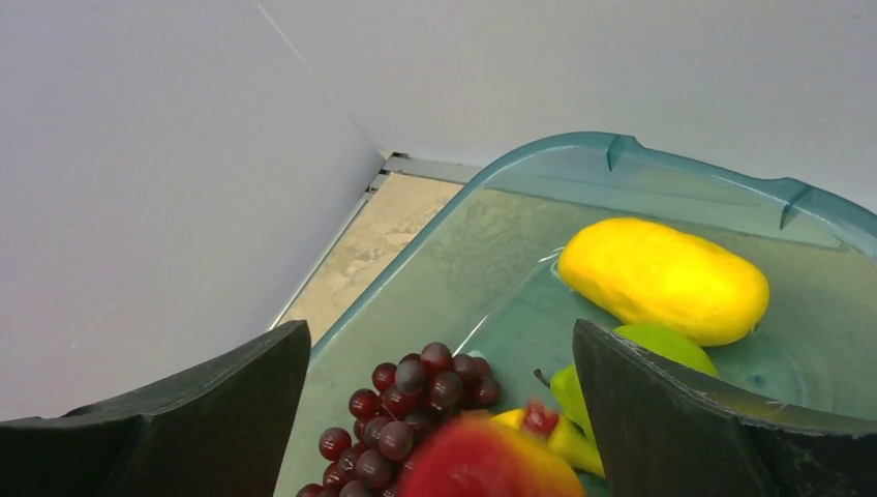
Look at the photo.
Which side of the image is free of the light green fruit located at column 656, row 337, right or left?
left
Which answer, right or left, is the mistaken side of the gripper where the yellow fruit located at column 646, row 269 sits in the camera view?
left
